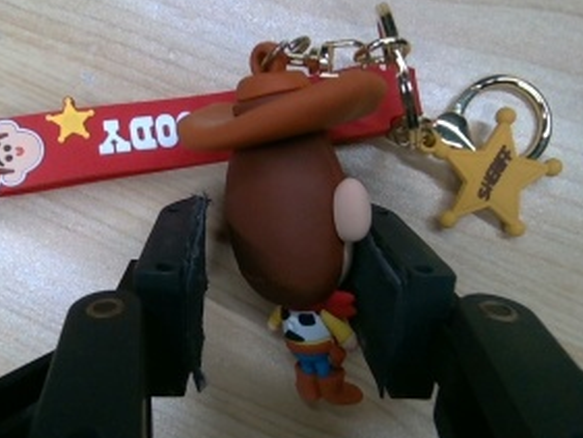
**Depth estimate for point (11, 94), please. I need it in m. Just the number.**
0.108

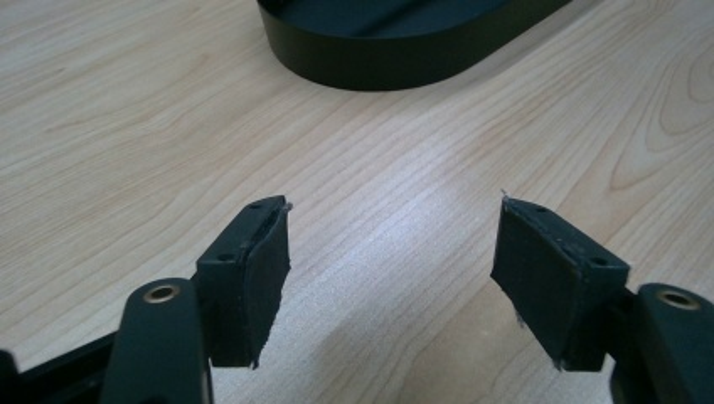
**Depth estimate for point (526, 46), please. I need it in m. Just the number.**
0.209

